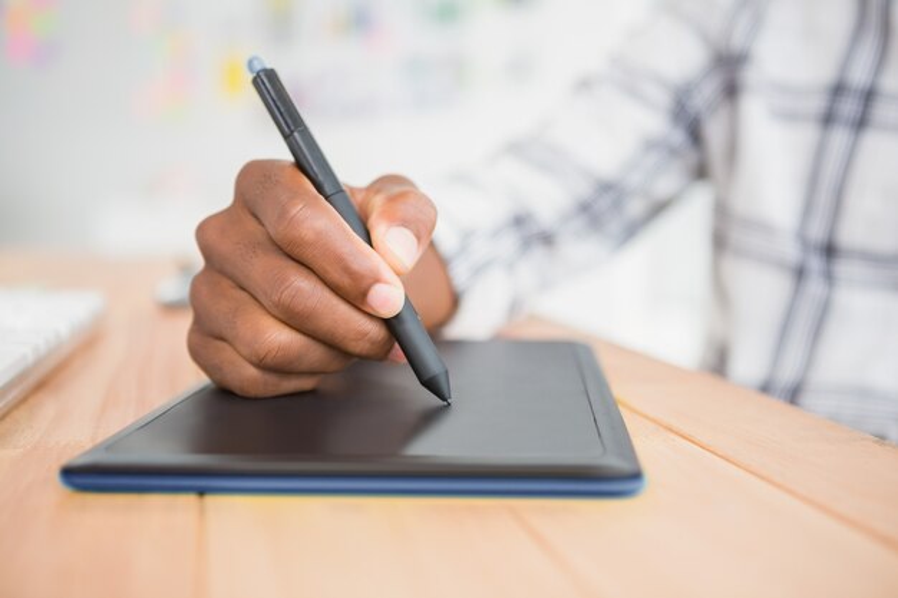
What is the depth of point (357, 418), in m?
0.307
